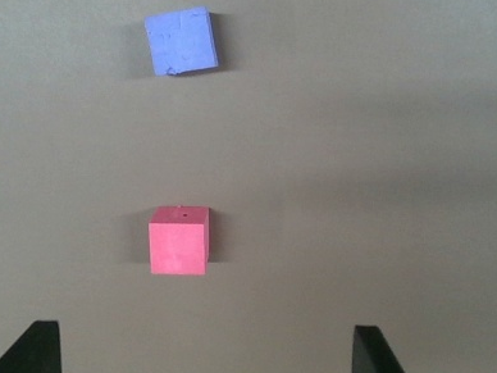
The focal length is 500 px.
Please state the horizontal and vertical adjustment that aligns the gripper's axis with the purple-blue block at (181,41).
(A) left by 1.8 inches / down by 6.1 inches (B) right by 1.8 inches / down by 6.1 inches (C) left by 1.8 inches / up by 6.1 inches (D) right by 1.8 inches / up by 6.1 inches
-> (C)
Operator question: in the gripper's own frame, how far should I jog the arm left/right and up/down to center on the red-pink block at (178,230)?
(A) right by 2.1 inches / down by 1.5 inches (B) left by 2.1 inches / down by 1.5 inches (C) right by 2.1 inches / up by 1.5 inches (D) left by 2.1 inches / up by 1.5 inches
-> (B)
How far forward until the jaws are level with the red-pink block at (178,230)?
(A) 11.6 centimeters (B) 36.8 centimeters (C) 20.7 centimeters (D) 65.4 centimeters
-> (B)
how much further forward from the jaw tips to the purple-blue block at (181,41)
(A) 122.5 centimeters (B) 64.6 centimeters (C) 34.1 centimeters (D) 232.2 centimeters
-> (C)
